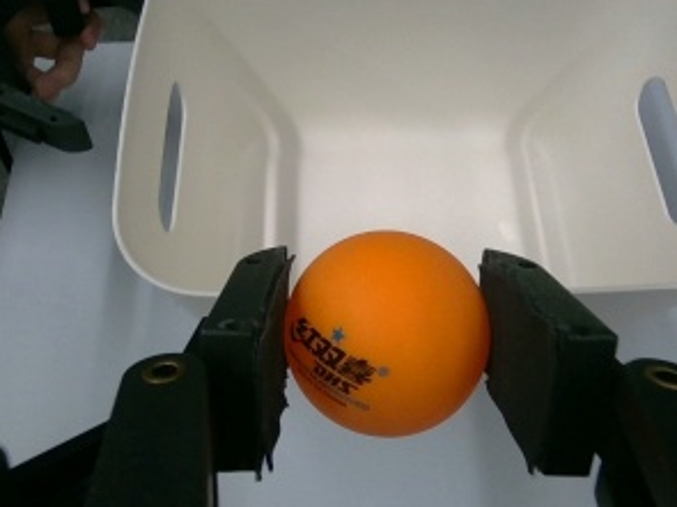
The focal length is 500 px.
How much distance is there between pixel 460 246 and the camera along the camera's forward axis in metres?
0.343

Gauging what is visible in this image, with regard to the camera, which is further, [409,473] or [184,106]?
[409,473]

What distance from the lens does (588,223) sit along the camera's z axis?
318 mm

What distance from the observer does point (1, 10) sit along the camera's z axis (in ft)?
0.850

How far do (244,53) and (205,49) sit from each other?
1.14 inches

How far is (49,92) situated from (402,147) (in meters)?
0.238

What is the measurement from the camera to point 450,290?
81 mm

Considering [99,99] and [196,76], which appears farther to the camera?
[99,99]

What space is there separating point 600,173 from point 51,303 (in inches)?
14.13

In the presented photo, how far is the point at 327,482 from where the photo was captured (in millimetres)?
287

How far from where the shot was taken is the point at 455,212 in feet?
1.154

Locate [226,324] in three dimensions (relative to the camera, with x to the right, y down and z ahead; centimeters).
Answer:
(-1.6, 1.0, 7.2)

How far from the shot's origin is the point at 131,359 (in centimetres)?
31.1

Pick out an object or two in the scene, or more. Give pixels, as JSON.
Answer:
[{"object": "orange ball", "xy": [388, 329]}]

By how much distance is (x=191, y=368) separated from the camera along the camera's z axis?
6.7cm

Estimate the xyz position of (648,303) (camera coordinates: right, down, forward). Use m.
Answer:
(0.125, 0.020, 0.201)

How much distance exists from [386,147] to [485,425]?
0.656 ft

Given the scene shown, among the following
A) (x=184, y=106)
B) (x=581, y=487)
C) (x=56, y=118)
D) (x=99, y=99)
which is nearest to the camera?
(x=56, y=118)
